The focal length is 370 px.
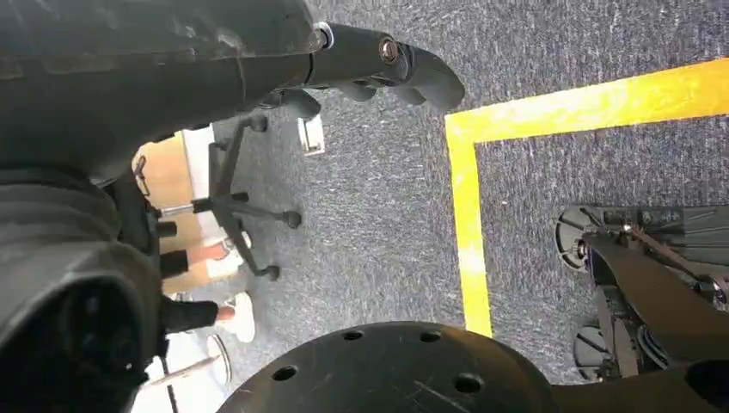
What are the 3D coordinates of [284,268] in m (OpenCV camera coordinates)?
(-0.287, 0.202, 1.222)

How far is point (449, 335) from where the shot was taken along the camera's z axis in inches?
5.73

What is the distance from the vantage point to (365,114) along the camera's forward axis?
0.844m

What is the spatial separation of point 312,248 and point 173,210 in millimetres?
509

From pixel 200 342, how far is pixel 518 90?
7.046 feet

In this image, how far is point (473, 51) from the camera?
2.079ft

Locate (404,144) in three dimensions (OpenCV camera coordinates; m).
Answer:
(0.072, -0.135, 0.780)

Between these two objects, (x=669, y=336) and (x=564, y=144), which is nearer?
(x=669, y=336)

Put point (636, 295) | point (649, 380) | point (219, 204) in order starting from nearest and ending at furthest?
point (649, 380), point (636, 295), point (219, 204)

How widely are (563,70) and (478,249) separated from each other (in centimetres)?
33.2

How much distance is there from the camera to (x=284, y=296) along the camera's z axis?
4.123 ft

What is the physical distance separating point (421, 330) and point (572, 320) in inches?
22.01

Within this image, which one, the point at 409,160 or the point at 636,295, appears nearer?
the point at 636,295

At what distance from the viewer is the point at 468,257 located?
71.2 cm

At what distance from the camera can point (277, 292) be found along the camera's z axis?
1284 millimetres

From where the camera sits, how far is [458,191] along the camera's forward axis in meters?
0.703

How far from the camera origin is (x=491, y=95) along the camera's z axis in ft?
2.054

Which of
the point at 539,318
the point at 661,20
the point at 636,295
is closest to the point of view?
the point at 636,295

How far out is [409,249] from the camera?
82.1cm

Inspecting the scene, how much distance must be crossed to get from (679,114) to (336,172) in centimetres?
68.6

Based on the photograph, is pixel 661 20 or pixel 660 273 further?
pixel 661 20

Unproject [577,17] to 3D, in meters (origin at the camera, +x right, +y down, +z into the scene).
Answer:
(0.295, -0.271, 0.520)

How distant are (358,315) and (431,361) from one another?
899 millimetres
